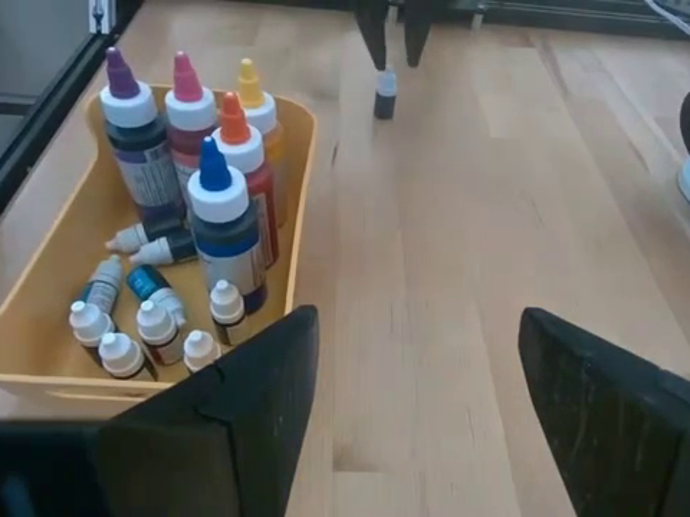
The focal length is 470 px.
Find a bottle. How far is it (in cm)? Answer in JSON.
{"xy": [135, 128], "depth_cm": 26.1}
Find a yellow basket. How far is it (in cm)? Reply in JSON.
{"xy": [17, 351], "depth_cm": 22.1}
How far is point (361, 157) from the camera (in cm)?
39.3
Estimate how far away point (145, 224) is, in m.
0.303
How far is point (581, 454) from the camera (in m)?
0.079
